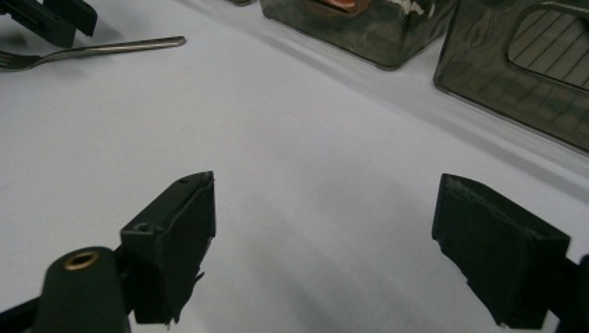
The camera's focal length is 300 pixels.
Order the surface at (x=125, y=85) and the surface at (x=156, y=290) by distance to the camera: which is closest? The surface at (x=156, y=290).
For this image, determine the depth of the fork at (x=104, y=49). 26.9 centimetres.
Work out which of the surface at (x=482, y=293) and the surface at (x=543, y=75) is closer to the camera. The surface at (x=482, y=293).
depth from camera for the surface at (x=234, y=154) 17.8 centimetres.
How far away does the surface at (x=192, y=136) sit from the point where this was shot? 19.2 centimetres.
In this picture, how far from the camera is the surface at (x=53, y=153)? 19.5 centimetres.
